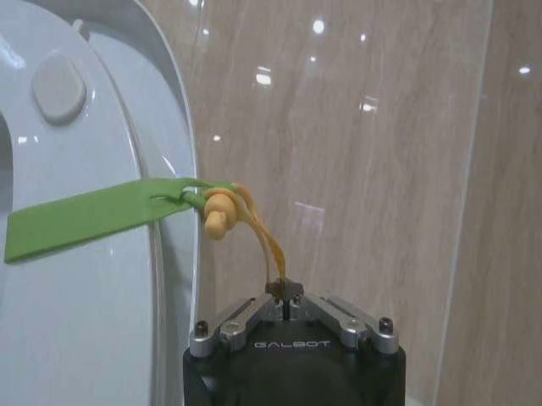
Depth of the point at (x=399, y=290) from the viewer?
0.572 m

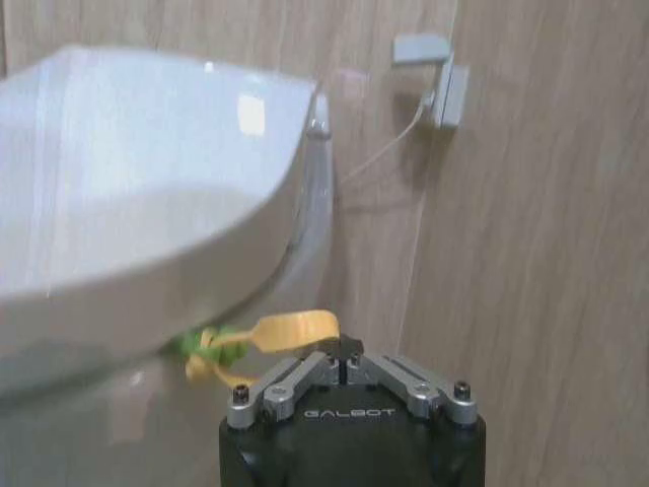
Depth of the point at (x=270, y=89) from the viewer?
0.446 m

